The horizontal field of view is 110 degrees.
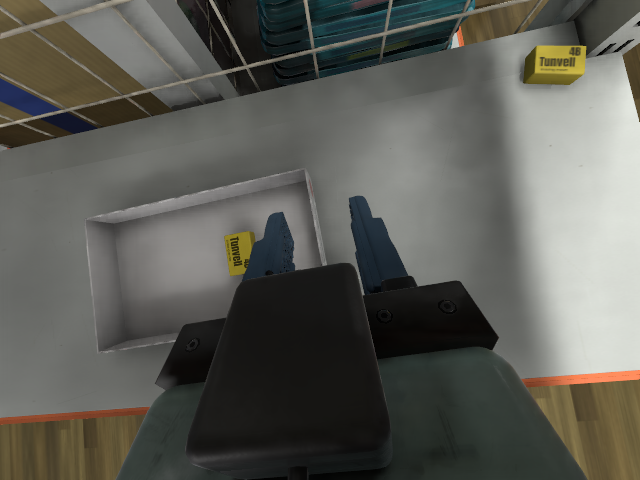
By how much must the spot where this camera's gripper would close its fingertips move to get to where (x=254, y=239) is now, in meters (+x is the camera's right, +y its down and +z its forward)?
(-0.057, 0.012, 0.040)

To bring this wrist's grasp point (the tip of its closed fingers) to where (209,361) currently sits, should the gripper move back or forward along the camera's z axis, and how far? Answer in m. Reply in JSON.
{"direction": "back", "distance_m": 0.091}

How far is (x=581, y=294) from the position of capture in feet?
0.565

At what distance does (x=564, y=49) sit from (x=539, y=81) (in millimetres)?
23

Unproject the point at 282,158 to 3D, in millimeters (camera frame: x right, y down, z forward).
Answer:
(-34, -74, 207)

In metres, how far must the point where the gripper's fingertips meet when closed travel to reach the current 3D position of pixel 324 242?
0.043

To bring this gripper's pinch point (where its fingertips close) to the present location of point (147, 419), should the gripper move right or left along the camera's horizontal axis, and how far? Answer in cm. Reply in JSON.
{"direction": "left", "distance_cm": 4.4}

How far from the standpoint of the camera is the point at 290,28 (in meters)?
0.235

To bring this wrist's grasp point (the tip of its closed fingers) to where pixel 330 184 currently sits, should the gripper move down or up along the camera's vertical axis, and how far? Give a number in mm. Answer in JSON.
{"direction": "up", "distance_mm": 36}

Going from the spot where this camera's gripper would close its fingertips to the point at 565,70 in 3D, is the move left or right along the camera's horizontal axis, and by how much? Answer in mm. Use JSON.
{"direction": "right", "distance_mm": 187}

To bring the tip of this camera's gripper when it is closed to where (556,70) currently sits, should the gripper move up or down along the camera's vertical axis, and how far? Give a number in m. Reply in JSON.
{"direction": "up", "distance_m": 0.116}

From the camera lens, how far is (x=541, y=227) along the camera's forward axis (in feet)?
0.585

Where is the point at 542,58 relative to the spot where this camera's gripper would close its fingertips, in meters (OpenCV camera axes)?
(0.172, -0.127, 0.017)

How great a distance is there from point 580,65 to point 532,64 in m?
0.031

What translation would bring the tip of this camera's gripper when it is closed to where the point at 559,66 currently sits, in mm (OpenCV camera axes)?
(183, -119, 15)

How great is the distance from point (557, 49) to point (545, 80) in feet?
0.067

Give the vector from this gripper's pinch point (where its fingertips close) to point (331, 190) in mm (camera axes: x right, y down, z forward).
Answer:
(10, -31, 42)

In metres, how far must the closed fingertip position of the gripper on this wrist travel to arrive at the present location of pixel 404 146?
0.106

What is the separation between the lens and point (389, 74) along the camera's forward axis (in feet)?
0.656

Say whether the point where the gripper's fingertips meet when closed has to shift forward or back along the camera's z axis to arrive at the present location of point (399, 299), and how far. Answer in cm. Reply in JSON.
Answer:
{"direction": "back", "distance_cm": 8.8}
